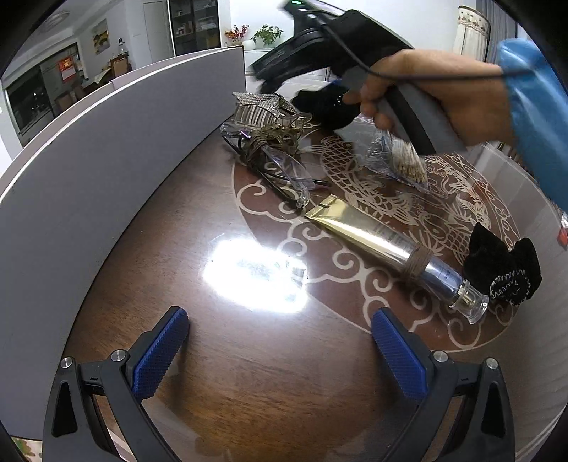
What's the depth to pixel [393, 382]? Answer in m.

0.098 m.

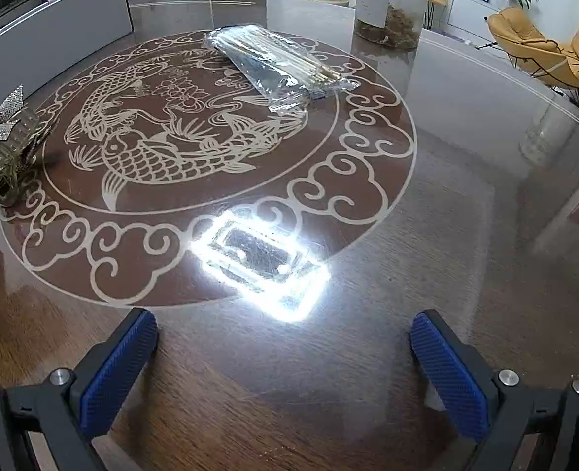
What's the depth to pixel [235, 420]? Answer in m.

0.101 m.

